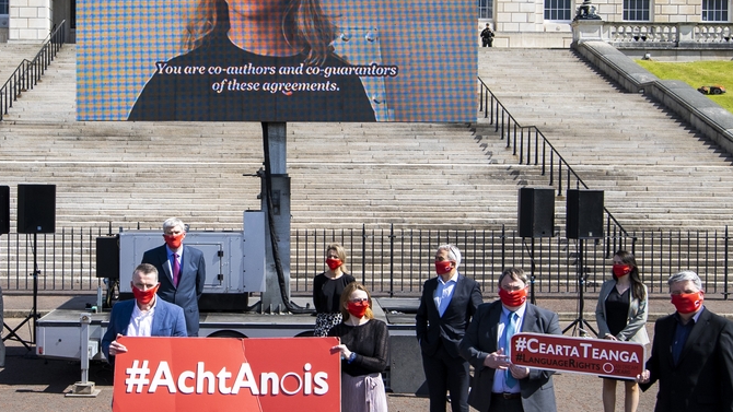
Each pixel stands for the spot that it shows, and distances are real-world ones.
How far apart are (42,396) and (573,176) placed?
17675mm

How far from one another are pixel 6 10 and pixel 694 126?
3427 centimetres

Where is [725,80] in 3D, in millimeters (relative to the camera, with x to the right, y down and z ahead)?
(11908, -4213, 42790)

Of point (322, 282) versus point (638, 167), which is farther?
point (638, 167)

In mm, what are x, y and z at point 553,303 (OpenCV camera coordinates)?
(3212, 1687, 22105)

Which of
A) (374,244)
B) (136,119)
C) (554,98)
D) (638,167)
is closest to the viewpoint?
(136,119)

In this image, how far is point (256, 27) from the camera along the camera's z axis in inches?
604

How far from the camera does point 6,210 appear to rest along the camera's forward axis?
18161 mm

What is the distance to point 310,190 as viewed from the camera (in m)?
28.2

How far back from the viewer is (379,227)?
2595cm

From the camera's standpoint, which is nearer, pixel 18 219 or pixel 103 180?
pixel 18 219

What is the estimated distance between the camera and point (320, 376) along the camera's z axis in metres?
9.50

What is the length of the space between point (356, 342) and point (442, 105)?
7.00 meters

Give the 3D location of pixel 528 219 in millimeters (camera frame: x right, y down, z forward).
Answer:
(2430, 193, 19146)

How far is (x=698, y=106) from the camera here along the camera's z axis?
3472cm

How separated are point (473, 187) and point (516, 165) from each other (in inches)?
89.9

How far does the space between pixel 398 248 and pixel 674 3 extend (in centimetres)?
3897

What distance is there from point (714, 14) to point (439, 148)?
3241cm

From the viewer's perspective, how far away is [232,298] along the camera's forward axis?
1657 centimetres

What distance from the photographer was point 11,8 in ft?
166

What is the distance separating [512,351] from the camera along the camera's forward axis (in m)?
9.36

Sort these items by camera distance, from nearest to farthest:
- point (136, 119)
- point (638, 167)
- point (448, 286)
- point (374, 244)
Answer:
point (448, 286) < point (136, 119) < point (374, 244) < point (638, 167)

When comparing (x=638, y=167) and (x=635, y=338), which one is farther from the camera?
(x=638, y=167)
